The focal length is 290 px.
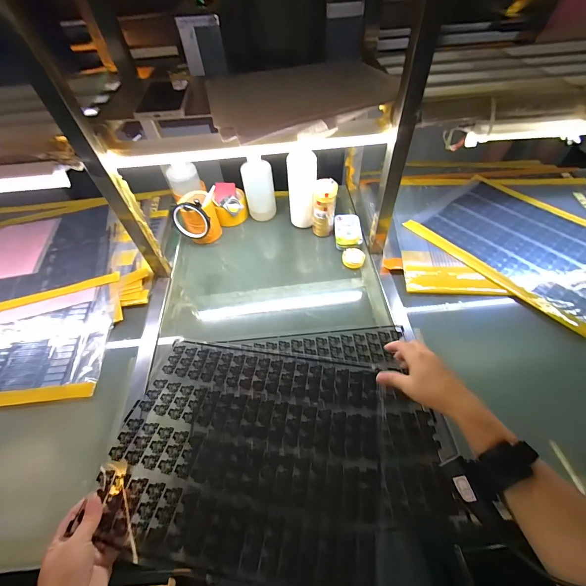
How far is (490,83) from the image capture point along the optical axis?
0.507 m

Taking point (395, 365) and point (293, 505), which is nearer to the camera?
point (293, 505)

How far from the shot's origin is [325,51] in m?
1.319

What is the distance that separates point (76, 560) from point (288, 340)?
0.392 meters

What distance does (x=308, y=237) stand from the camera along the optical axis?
2.531 ft

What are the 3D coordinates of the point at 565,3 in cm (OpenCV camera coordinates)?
(105.3, -112.0, 112.7)

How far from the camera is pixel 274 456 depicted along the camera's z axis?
0.446 meters

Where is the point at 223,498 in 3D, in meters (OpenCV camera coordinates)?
(-0.095, 0.283, 0.401)

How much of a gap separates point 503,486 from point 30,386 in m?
0.738

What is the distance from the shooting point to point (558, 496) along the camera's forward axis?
30.2 cm

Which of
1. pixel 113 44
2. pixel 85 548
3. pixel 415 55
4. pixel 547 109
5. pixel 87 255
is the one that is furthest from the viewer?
pixel 87 255

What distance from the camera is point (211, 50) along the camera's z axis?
1179 millimetres

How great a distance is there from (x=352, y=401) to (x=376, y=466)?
97 mm

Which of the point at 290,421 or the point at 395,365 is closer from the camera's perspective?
the point at 290,421

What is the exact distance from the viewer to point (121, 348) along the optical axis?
1.837ft

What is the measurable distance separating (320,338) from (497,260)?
438 millimetres

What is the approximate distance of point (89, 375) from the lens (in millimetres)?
535

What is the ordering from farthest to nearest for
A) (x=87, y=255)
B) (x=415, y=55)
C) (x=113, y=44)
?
(x=87, y=255) → (x=113, y=44) → (x=415, y=55)

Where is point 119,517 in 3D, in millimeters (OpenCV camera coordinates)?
(-220, 284, 369)

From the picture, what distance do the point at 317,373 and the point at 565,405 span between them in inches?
23.75

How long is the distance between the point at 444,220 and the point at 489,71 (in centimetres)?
29.8

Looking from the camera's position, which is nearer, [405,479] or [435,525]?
[435,525]

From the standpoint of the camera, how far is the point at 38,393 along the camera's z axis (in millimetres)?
498
